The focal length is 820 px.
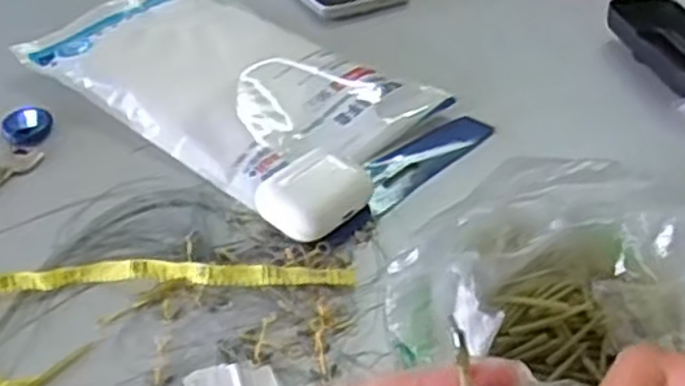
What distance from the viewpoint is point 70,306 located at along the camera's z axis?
0.387 meters

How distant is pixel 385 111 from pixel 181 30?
15.3cm

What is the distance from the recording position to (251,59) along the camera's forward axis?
1.701ft

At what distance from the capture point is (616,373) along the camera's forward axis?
24.3cm

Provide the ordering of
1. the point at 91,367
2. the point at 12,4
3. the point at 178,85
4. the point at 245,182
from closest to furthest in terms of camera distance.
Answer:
the point at 91,367
the point at 245,182
the point at 178,85
the point at 12,4

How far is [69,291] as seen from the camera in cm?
39.3

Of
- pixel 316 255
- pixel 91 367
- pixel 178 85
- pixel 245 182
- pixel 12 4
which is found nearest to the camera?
pixel 91 367

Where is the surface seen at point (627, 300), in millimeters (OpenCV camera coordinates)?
(118, 45, 342)

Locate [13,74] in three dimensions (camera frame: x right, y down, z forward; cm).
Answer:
(-21.7, -7.8, 54.3)

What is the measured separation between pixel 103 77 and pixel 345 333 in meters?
0.248

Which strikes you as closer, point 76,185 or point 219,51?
point 76,185

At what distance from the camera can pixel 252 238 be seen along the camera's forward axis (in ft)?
1.376

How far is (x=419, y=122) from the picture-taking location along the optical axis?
0.501 m

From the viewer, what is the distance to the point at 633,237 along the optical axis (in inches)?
13.67

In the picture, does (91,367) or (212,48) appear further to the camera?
(212,48)

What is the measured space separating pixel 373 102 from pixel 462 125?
0.056m

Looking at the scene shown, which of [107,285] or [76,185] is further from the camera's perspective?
[76,185]

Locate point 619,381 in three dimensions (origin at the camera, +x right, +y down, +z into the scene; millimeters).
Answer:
(81, 55, 240)

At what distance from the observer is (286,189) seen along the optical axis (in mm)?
413

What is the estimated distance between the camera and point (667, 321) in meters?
0.333

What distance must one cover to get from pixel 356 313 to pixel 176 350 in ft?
0.271

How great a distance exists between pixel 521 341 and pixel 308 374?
9.2 centimetres

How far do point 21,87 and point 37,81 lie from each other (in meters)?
0.015
